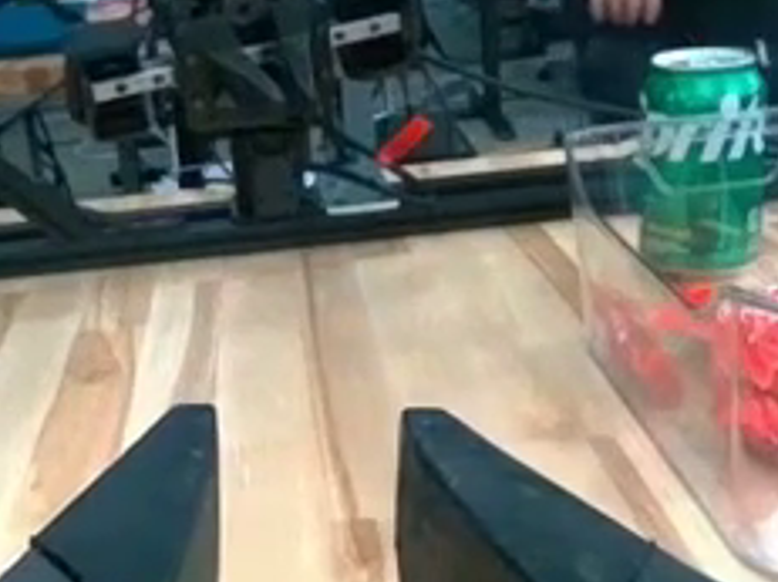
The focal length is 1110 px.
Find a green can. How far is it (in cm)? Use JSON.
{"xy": [698, 240], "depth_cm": 60.9}
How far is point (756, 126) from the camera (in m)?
0.584
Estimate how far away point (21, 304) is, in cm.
72.3
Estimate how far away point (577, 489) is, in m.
0.440
